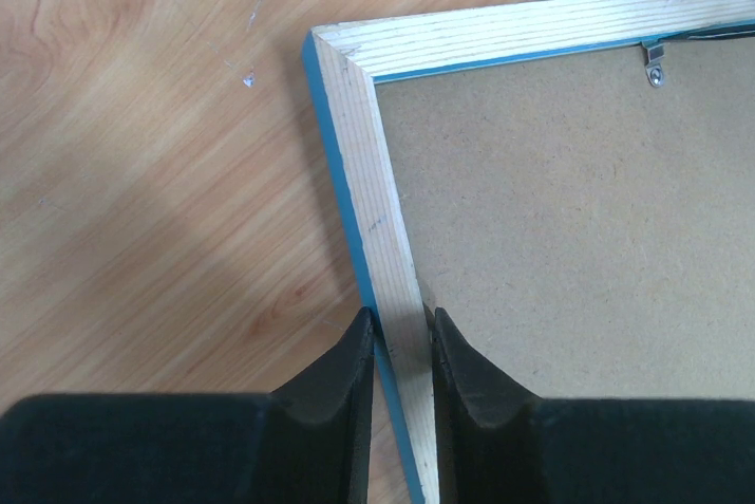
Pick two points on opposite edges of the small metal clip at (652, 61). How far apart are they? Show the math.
True size ≈ 1.6 cm
Opposite edges: (652, 41), (654, 86)
Size in pixels = √((654 - 652)² + (86 - 41)²) = 45 px
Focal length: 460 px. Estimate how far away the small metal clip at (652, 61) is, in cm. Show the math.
Distance from the camera = focal length × true size / size in pixels = 460 × 1.6 / 45 = 16.4 cm
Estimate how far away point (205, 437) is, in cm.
3.3
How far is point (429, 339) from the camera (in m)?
0.147
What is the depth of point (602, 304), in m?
0.175
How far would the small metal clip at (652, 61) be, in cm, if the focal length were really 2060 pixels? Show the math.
Distance from the camera = focal length × true size / size in pixels = 2060 × 1.6 / 45 = 73.2 cm
